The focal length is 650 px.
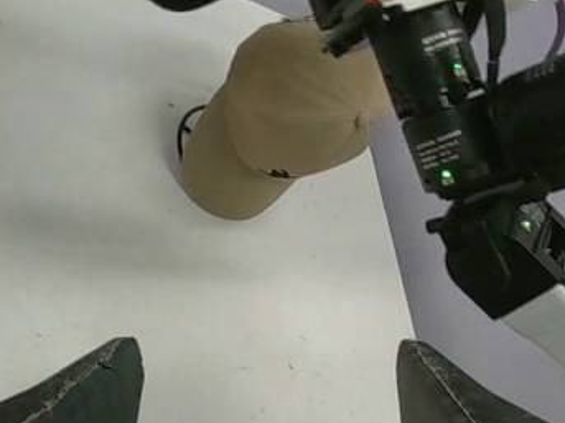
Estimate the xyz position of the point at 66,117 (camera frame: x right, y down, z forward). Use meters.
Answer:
(-0.225, -0.097, 0.691)

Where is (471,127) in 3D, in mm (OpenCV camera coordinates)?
(114, -50, 395)

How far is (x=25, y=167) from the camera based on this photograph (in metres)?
0.64

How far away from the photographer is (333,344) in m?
0.84

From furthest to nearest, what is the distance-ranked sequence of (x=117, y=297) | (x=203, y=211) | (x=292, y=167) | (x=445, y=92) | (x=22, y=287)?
(x=203, y=211) > (x=292, y=167) > (x=117, y=297) > (x=22, y=287) > (x=445, y=92)

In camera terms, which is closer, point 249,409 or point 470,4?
point 470,4

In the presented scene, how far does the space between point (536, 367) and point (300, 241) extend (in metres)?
0.38

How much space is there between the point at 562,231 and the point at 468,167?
94 millimetres

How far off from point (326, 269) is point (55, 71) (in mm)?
419

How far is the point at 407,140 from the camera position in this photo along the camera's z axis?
420 millimetres

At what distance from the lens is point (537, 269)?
0.40 m

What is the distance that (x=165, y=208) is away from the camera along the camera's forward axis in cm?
73.4

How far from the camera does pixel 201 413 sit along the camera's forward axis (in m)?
0.66

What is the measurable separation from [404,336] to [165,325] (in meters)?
0.42

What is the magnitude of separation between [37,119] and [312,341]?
1.351 feet

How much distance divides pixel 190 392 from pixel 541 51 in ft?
2.24

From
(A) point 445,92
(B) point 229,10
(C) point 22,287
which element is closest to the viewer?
(A) point 445,92

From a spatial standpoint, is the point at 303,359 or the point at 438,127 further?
the point at 303,359

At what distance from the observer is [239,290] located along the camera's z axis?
0.76 metres

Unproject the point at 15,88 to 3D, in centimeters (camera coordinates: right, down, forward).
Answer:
(-26.6, -12.2, 66.2)

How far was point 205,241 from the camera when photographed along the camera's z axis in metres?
0.76

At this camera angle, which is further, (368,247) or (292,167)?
(368,247)

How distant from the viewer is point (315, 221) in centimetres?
90.7
